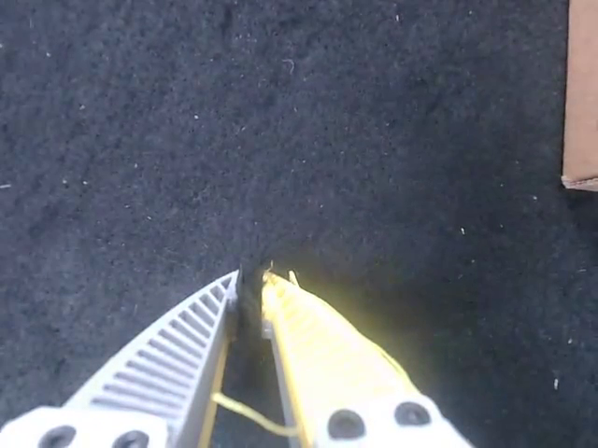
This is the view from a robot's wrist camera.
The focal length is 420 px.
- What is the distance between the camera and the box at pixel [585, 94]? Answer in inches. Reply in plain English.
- Around 5.6 inches.
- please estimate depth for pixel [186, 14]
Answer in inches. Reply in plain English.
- Looks like 5.7 inches.
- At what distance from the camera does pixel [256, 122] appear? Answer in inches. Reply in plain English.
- I'd estimate 5.6 inches.
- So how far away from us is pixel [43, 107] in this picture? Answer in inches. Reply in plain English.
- 5.4 inches, roughly.
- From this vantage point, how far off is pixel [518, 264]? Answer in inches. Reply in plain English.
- It's 5.9 inches away.
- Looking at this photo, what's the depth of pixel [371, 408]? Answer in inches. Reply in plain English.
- About 3.0 inches.
